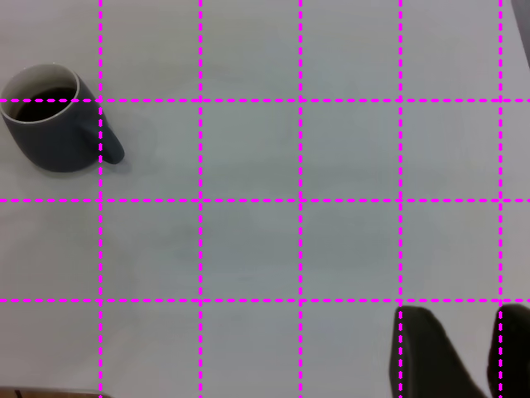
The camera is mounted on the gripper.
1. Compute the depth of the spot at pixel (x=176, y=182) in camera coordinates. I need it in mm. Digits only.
561
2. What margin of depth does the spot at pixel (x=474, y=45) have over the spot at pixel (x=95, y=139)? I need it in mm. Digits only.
140
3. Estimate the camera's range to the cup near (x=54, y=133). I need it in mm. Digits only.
499
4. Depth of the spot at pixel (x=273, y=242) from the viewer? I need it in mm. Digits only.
525
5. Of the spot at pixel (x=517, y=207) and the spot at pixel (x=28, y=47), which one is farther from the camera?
spot at pixel (x=28, y=47)
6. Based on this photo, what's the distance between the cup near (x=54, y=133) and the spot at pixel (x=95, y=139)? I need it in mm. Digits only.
40
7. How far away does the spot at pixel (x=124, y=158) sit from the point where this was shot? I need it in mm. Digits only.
577
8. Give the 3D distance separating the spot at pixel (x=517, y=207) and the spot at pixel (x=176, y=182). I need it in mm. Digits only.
371
